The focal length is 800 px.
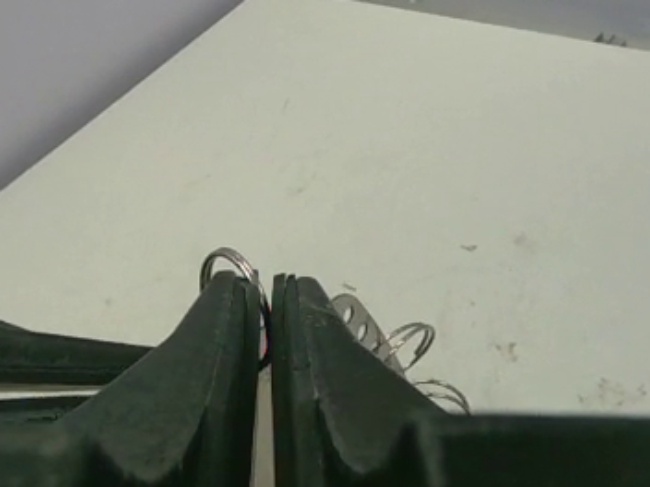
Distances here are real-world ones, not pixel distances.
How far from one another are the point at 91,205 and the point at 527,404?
16.85 inches

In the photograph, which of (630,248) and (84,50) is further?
(84,50)

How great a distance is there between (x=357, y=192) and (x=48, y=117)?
35.9 cm

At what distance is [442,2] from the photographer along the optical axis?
0.876m

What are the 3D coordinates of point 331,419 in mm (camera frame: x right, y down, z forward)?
(1, 17, 80)

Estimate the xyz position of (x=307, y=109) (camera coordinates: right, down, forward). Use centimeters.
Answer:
(-1.8, -12.9, 76.6)

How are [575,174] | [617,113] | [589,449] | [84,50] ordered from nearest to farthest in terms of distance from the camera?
[589,449] < [575,174] < [617,113] < [84,50]

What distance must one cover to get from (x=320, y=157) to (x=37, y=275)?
263 millimetres

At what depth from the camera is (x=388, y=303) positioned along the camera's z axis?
571mm

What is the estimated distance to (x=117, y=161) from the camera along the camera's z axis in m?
0.770

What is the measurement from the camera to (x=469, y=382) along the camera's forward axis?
511 mm

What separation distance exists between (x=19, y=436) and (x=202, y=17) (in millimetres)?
948

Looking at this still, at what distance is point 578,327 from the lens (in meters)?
0.524

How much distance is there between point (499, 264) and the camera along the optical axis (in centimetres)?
57.7

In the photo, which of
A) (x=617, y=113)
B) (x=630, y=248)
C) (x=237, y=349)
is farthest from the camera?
(x=617, y=113)

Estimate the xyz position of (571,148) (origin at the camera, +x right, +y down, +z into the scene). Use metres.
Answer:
(0.196, -0.077, 0.648)

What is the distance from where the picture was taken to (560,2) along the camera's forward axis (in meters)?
0.793

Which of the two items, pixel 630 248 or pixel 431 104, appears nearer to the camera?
pixel 630 248

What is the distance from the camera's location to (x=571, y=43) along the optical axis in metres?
0.753

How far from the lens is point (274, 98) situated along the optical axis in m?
0.793

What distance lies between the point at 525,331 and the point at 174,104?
457 millimetres

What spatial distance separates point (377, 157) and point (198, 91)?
0.792 feet

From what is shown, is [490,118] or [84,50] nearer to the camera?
[490,118]
